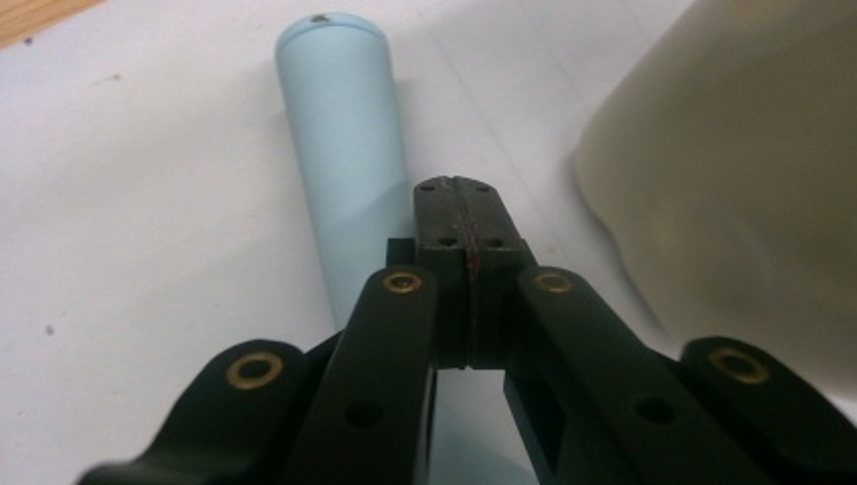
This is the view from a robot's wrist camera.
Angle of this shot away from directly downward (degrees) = 8°
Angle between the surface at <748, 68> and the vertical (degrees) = 1°
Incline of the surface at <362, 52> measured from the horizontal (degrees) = 35°
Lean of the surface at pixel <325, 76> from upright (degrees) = 75°
